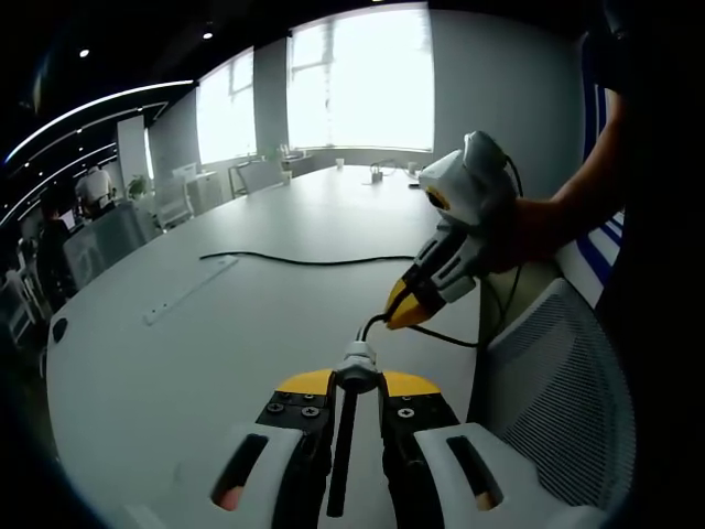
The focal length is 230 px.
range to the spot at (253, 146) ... 3.11 m
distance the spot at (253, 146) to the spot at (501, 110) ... 3.45 m
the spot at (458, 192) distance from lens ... 0.17 m
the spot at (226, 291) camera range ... 0.45 m
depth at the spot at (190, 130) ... 3.42 m
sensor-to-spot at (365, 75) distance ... 2.00 m
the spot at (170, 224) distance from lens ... 2.27 m
